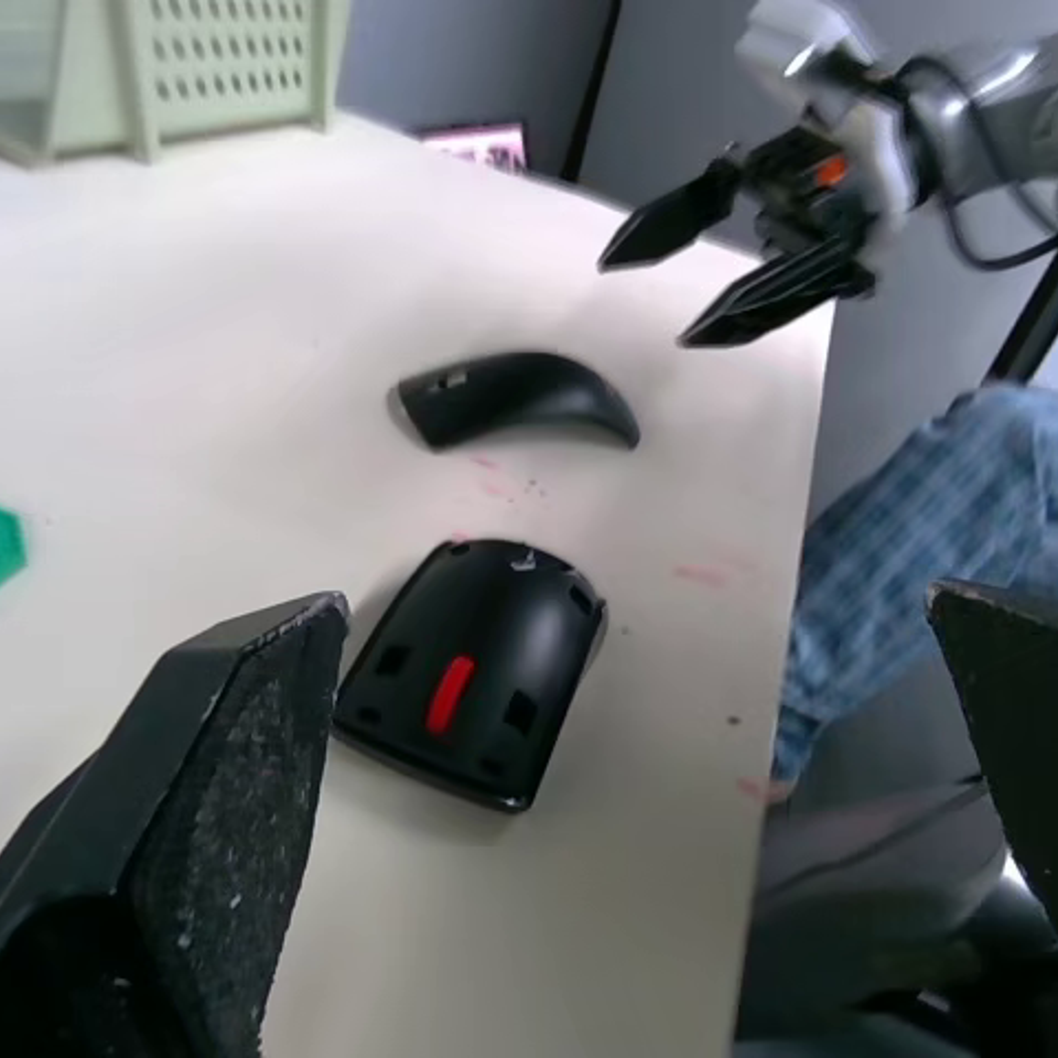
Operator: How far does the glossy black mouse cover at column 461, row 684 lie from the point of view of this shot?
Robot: Around 218 millimetres.
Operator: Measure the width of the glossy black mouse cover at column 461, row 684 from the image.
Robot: 55 millimetres wide.
